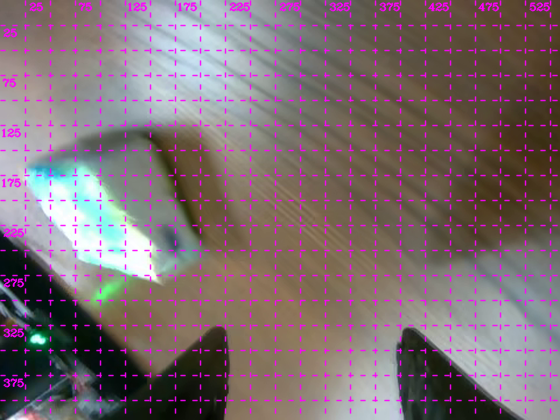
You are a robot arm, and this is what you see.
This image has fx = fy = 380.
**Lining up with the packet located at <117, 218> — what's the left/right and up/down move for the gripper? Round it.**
That's 7 centimetres left and 1 centimetre up.

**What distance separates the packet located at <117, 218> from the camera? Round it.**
14 centimetres, roughly.

